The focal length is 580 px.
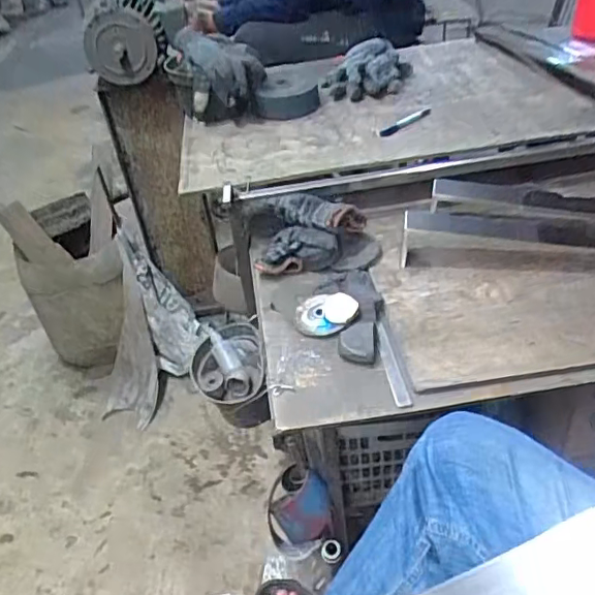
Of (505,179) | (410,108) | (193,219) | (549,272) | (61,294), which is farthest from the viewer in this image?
(193,219)

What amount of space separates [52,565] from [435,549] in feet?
3.38

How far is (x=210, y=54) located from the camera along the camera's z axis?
1.09 m

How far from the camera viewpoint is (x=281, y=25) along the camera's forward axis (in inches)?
56.16

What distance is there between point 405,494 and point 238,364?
33.2 cm

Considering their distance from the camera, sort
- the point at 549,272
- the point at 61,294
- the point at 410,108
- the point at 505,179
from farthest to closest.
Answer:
the point at 61,294 → the point at 410,108 → the point at 505,179 → the point at 549,272

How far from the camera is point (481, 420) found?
60.9cm

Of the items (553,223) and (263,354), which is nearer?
(263,354)

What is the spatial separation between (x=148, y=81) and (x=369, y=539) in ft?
3.65

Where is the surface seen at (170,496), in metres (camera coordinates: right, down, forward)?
(-0.301, 0.474, 1.378)

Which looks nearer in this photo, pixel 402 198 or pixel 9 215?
pixel 402 198

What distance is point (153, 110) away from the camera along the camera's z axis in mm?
1407

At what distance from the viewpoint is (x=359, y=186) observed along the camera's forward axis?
1000 mm

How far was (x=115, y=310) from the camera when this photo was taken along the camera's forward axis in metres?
1.61

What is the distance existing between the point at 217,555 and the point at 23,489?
1.778 feet

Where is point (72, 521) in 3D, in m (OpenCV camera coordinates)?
(-0.525, 0.522, 1.351)

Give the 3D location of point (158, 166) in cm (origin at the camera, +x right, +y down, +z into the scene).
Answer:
(-38.0, -35.8, 158.3)

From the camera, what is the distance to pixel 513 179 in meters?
1.00

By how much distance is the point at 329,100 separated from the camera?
1.23 metres

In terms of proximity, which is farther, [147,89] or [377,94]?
[147,89]

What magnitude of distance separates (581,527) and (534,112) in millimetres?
1061

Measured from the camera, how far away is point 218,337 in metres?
0.89

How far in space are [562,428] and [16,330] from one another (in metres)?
1.67
